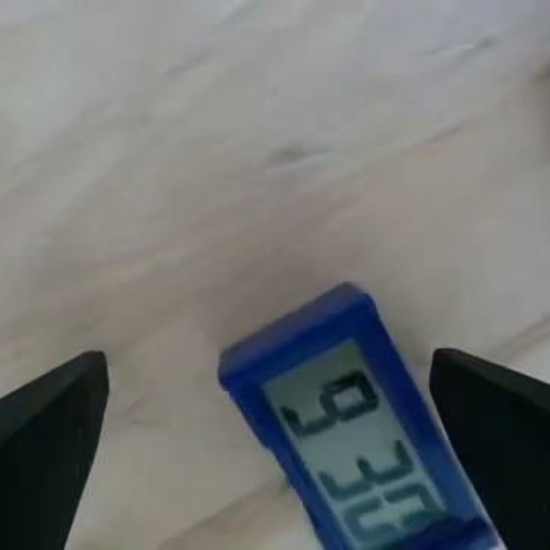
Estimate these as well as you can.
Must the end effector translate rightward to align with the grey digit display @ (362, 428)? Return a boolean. True
